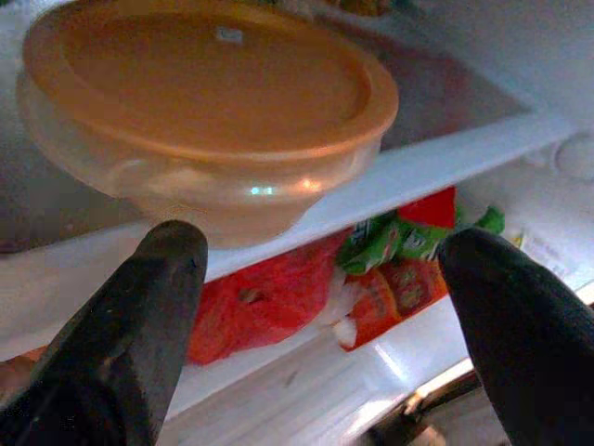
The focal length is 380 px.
| the red bag near (260,298) ↔ the orange-lidded bowl near (209,111) distance | 8 inches. |
| nearer to lens (the red bag near (260,298) / the orange-lidded bowl near (209,111)) | The orange-lidded bowl. |
| camera-to-point at (517,261) distance | 3 inches. |
